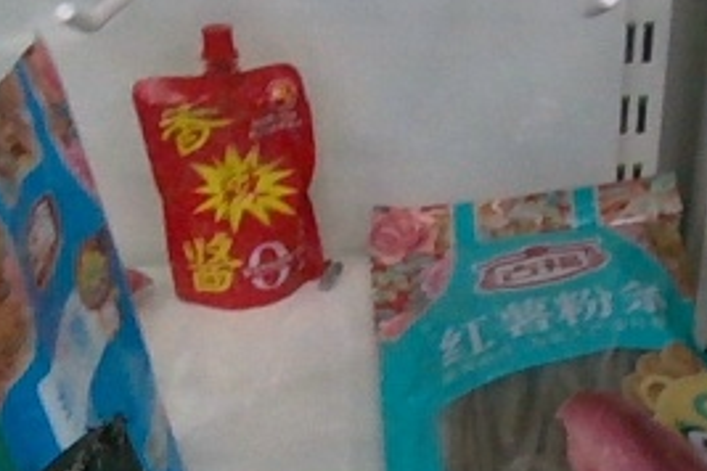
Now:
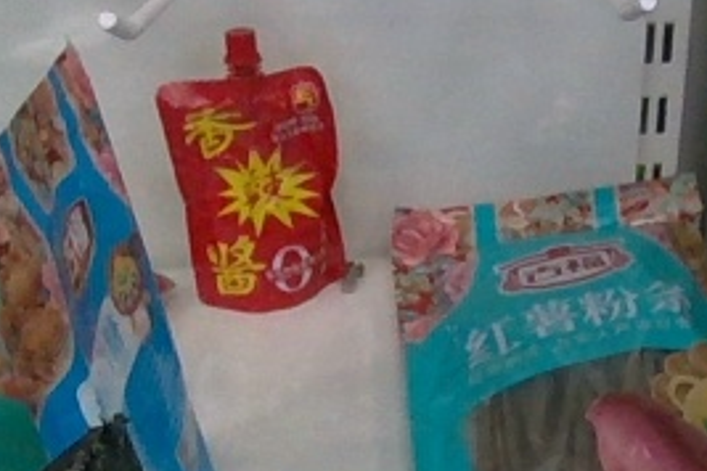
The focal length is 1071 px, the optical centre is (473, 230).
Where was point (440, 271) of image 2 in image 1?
[418, 269]
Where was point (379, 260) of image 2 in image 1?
[357, 258]
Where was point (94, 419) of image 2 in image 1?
[56, 414]
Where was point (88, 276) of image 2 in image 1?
[54, 271]
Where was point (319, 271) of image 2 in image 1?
[296, 268]
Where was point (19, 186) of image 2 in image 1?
out of view
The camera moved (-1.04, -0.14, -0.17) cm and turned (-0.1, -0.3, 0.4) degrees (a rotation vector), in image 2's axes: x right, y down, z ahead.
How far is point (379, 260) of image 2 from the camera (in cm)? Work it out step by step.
Match in image 1: (357, 258)
Lens distortion: small
With the camera's turn undone = (357, 258) rotated by (0.1, 0.3, -0.4) degrees = (363, 257)
Parallax in x = 363 - 379 = -16 px
Pixels from centre = 363 - 473 = -110 px
Depth = (focal length × move right - pixels from centre × move ahead) / parallax = (1071 × (-1.04) - (-110) × (-0.17)) / (-16) = (-1113.84 - 18.7) / (-16) = -1132.54 / (-16) = 70.8 cm
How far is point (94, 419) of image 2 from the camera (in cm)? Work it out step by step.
Match in image 1: (56, 414)
Lens distortion: small
With the camera's turn undone = (56, 414) rotated by (0.1, 0.3, -0.4) degrees = (64, 415)
Parallax in x = 64 - 94 = -30 px
Pixels from centre = 64 - 473 = -409 px
Depth = (focal length × move right - pixels from centre × move ahead) / parallax = (1071 × (-1.04) - (-409) × (-0.17)) / (-30) = (-1113.84 - 69.53) / (-30) = -1183.37 / (-30) = 39.4 cm
